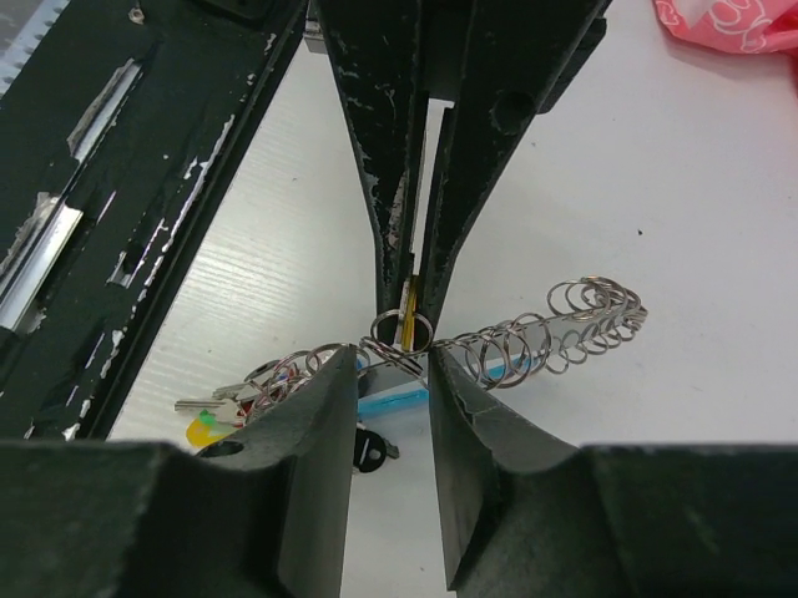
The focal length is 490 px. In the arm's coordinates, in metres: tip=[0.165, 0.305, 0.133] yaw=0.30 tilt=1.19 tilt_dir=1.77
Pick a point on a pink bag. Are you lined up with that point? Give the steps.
Pink bag: pixel (727, 25)
Spot straight below the gripper: (392, 355)
Offset right in the picture: about 0.287 m
Offset up in the picture: about 0.282 m
Picture right, in the arm's axes = (cos(yaw), sin(yaw)) = (cos(0.30), sin(0.30)) = (0.955, 0.296)
Picture up, in the arm's axes = (-sin(yaw), cos(yaw)) = (-0.296, 0.955)
Move = offset right * picture right + offset up * picture up = 0.287 * (0.955, 0.296) + 0.282 * (-0.296, 0.955) = (0.191, 0.354) m
Goal = tip + move = (0.165, 0.305) + (0.191, 0.354) = (0.356, 0.659) m
Distance to move = sqrt(0.191^2 + 0.354^2) = 0.402 m
Lined up (within 0.02 m)? 0.402 >= 0.02, so no
